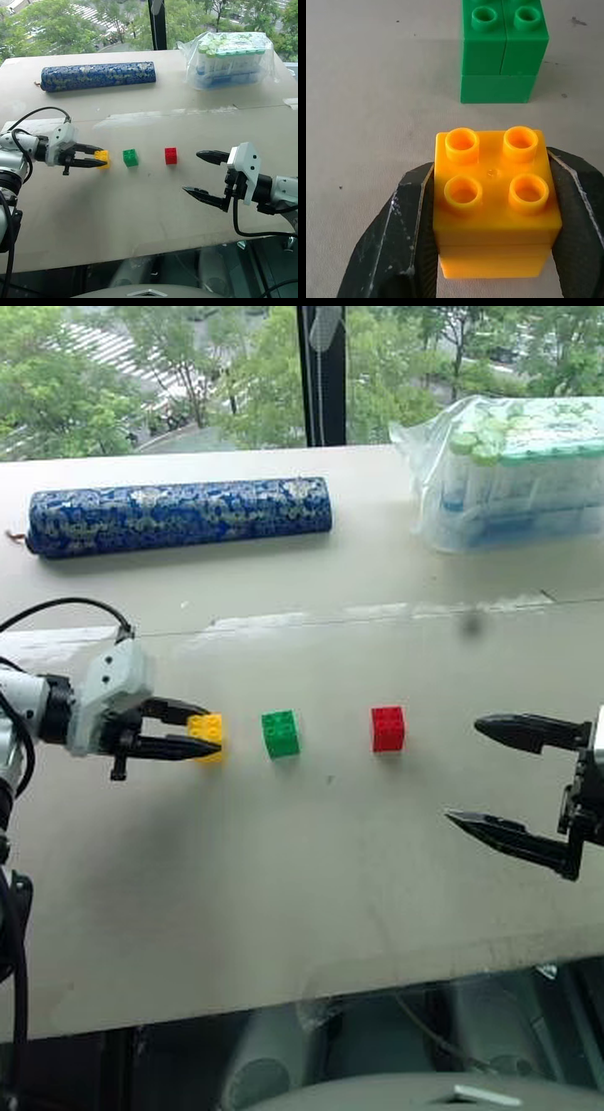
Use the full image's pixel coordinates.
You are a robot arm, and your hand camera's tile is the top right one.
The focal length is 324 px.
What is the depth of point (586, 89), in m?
0.135
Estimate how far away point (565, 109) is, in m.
0.129
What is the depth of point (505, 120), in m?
0.123
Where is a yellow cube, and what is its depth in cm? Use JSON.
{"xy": [494, 203], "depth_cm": 8.0}
